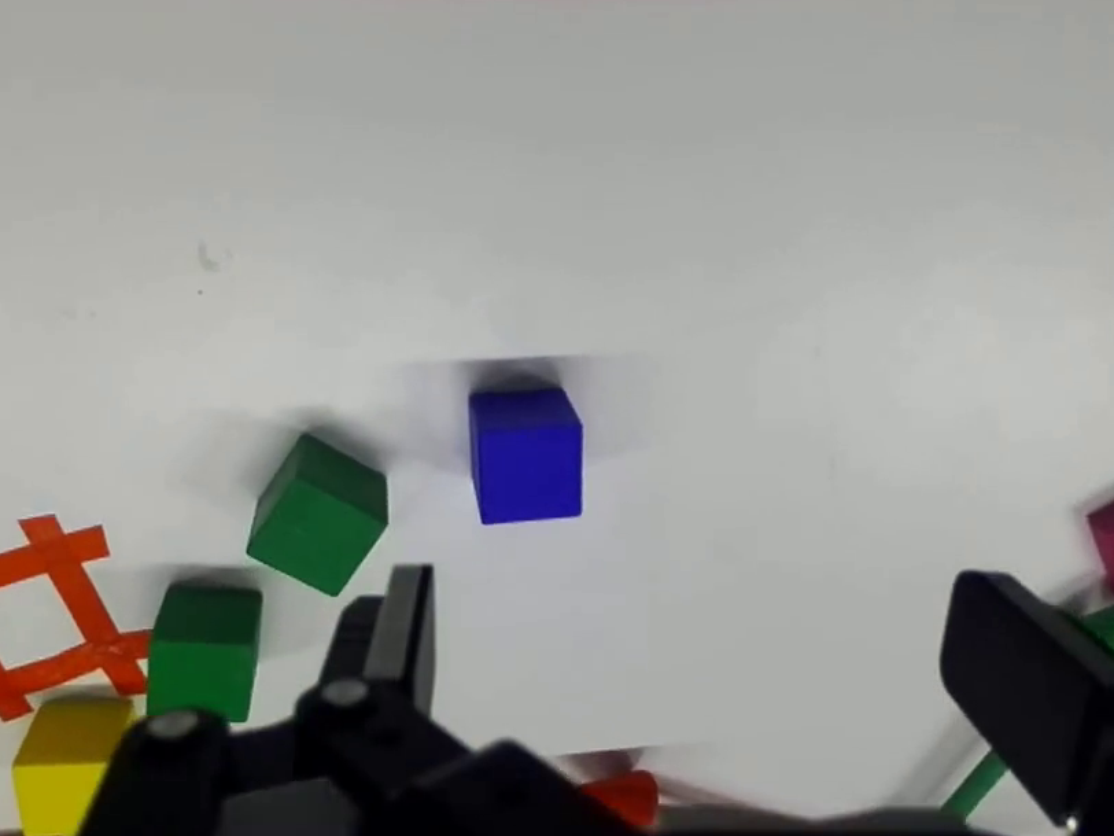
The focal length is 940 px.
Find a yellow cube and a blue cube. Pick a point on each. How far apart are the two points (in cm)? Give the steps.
Yellow cube: pixel (76, 766), depth: about 47.7 cm
Blue cube: pixel (527, 457), depth: about 43.9 cm
Difference in the image plane: about 27.6 cm
Depth difference = 47.7 - 43.9 = 3.8 cm
Distance = sqrt(difference in the image plane^2 + depth difference^2) = sqrt(27.6^2 + 3.8^2) = 27.9 cm
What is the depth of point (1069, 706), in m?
0.128
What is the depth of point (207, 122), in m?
0.405
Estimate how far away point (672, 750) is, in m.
0.595
